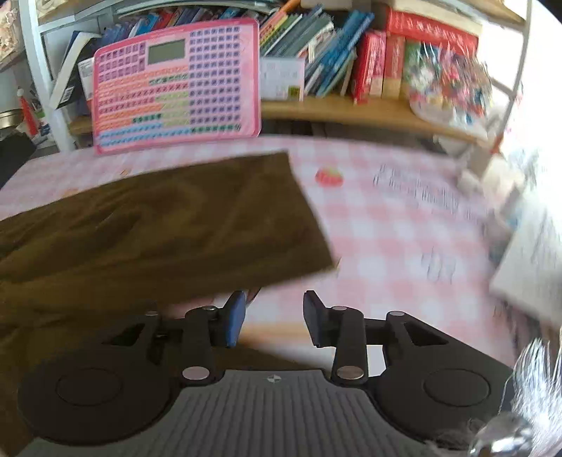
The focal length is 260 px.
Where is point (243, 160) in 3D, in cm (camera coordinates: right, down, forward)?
(-3.9, -10.1, 34.2)

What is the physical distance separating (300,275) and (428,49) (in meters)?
0.46

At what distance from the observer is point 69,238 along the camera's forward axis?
23.5cm

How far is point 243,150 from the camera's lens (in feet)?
1.23

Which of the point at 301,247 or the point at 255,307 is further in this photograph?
the point at 301,247

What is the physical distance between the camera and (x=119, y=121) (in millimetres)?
373

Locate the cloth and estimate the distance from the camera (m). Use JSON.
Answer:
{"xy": [257, 223], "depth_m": 0.265}

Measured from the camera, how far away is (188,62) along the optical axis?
13.47 inches

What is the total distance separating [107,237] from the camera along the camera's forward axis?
24.4 centimetres

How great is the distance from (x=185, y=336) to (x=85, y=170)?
451mm

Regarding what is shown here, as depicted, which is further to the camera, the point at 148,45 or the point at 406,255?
the point at 148,45

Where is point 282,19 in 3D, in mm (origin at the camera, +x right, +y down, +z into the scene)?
(16, -363, 332)

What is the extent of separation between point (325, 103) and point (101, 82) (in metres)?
0.41

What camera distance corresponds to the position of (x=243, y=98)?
0.37 m

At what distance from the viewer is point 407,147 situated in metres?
0.40

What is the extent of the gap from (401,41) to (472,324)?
49.6 cm

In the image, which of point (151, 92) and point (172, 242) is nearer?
point (172, 242)

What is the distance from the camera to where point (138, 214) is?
26.5cm
